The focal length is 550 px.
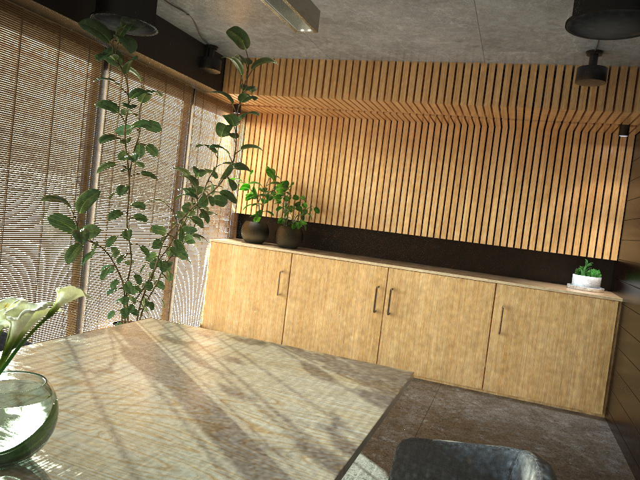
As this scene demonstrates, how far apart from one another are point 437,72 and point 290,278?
2981 mm

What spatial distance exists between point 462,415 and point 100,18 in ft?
15.4

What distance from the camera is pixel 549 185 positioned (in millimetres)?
6505

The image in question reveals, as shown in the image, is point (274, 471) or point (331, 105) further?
point (331, 105)

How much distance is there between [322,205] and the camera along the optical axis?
748cm

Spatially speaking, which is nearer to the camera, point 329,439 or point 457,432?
point 329,439

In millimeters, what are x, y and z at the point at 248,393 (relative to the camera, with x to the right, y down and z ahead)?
(-323, 693, 2505)

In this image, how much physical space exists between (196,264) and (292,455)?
5.38 m

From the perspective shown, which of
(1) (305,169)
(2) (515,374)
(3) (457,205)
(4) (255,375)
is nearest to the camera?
(4) (255,375)

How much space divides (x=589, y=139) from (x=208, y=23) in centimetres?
440

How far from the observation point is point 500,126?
6.68 m

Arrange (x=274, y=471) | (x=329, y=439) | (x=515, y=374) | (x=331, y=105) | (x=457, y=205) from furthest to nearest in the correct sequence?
(x=457, y=205), (x=331, y=105), (x=515, y=374), (x=329, y=439), (x=274, y=471)

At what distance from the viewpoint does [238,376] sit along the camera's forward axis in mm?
2734

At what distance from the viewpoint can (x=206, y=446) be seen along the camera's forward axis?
1.92 metres

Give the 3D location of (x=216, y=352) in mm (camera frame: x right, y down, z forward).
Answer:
(-583, 633, 3126)

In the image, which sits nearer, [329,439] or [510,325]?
[329,439]

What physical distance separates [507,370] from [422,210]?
7.07 feet

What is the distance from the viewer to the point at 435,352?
6.36 metres

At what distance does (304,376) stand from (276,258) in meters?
4.20

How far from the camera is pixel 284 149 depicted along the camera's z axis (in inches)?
300

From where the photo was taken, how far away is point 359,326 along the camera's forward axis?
6.65m

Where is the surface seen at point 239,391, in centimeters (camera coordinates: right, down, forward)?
(-37, 69, 251)

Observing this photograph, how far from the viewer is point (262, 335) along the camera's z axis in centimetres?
708
